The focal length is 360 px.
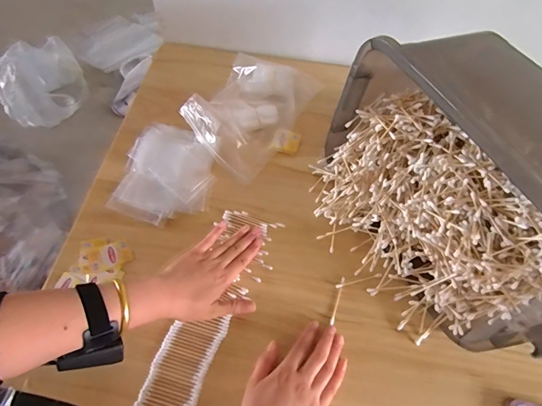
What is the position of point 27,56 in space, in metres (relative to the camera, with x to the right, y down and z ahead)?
(-0.820, -0.494, 1.228)

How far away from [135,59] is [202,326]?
50.74 inches

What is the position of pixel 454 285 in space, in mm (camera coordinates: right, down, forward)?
(239, 108, 475)

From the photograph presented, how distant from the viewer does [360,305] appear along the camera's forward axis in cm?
51.8

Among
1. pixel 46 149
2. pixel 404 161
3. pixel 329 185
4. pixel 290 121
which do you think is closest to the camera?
pixel 404 161

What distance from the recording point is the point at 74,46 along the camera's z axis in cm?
153.0

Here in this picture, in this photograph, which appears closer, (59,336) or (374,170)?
(59,336)

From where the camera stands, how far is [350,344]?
1.614 feet

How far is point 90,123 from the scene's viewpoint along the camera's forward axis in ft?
4.479

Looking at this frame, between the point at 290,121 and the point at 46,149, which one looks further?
the point at 46,149

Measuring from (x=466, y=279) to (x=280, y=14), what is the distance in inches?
22.84

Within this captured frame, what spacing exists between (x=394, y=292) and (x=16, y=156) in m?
1.152

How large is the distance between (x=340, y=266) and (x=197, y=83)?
451 mm

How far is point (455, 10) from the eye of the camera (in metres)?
0.696

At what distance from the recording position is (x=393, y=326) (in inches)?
19.81

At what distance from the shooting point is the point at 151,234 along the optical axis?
1.862 feet

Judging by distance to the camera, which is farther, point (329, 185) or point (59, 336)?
point (329, 185)

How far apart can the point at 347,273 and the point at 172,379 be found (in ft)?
0.914

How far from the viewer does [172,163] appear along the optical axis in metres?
0.617

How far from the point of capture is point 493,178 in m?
0.467

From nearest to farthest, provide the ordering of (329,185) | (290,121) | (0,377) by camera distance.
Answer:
(0,377), (329,185), (290,121)

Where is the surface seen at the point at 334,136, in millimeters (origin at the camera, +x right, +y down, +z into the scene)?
(102, -106, 584)

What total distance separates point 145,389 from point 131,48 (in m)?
1.420
